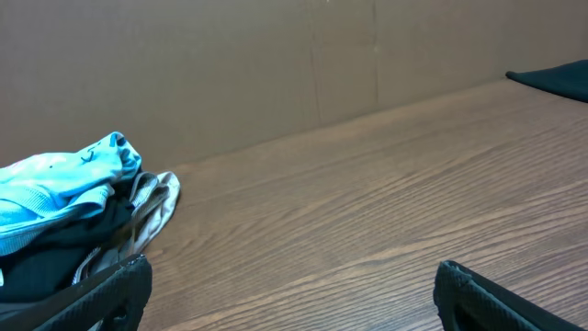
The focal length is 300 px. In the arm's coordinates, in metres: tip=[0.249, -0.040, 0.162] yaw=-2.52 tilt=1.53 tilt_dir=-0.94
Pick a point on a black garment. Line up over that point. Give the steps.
Black garment: pixel (39, 267)
Where the gripper would land: below the picture
Gap right in the picture ≈ -0.238 m
Gap up in the picture ≈ 0.115 m
Picture right, in the arm's axes = (cos(yaw), sin(yaw)) = (cos(-2.52), sin(-2.52)) = (-0.813, -0.582)
Picture up, in the arm's axes = (-sin(yaw), cos(yaw)) = (0.582, -0.813)
Move = gap right × picture right + gap up × picture up = -0.238 × (-0.813, -0.582) + 0.115 × (0.582, -0.813) = (0.260, 0.045) m
Target = tip + move = (0.249, -0.040) + (0.260, 0.045) = (0.509, 0.005) m
Length of the move = √(0.260² + 0.045²) = 0.264 m
Lined up before the move (within 0.02 m)? 0.264 ≥ 0.02, so no
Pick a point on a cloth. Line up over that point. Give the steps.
Cloth: pixel (56, 188)
Where the gripper would land: below the picture
Gap right in the picture ≈ -0.241 m
Gap up in the picture ≈ 0.172 m
Picture right, in the arm's axes = (cos(yaw), sin(yaw)) = (cos(-2.52), sin(-2.52)) = (-0.813, -0.582)
Picture up, in the arm's axes = (-sin(yaw), cos(yaw)) = (0.582, -0.813)
Move = gap right × picture right + gap up × picture up = -0.241 × (-0.813, -0.582) + 0.172 × (0.582, -0.813) = (0.296, 0.000) m
Target = tip + move = (0.249, -0.040) + (0.296, 0.000) = (0.545, -0.040) m
Length of the move = √(0.296² + 0.000²) = 0.296 m
Lined up before the move (within 0.02 m)? 0.296 ≥ 0.02, so no
